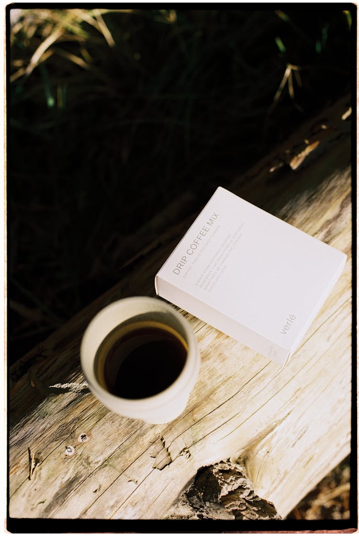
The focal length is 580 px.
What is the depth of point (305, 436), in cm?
46.8
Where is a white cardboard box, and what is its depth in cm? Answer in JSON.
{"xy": [250, 275], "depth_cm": 43.2}
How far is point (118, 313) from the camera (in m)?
0.411
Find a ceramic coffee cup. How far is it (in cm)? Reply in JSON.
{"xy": [140, 358], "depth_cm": 44.4}
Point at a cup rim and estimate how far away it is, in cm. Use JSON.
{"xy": [166, 392], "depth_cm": 37.6}
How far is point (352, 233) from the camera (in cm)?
48.4
